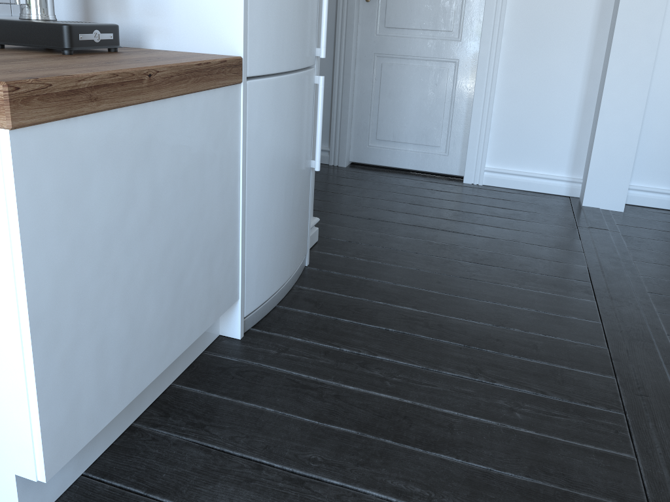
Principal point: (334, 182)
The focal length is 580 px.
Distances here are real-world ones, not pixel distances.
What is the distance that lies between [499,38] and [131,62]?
2.69 metres

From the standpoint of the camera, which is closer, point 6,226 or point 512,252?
point 6,226

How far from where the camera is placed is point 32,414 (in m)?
1.03

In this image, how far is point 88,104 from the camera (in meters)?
1.03

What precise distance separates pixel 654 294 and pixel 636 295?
0.28 feet

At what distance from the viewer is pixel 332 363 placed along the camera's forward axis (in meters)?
1.72

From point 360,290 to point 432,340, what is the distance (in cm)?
40

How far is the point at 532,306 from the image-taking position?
2.14m

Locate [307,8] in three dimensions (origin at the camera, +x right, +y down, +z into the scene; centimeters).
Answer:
(-9, -58, 193)

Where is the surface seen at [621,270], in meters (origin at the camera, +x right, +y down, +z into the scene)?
(1.24, 0.38, 2.50)

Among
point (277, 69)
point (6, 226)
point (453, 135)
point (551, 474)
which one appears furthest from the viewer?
point (453, 135)

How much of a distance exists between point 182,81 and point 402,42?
2.61 meters

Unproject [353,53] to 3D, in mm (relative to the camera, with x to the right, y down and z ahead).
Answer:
(122, -844, 3762)

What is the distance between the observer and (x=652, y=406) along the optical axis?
1.60 meters

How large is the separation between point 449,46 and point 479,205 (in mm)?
1047

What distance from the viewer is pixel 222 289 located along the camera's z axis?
1.66 metres

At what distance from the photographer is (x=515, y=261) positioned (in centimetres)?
254

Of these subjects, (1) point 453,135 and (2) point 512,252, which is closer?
(2) point 512,252

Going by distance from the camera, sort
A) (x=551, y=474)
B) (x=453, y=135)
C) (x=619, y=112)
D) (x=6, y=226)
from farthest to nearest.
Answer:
(x=453, y=135), (x=619, y=112), (x=551, y=474), (x=6, y=226)

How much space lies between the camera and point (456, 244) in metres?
2.70

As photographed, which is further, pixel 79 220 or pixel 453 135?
pixel 453 135

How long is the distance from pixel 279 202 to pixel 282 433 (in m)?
0.75

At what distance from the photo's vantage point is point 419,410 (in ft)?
5.03
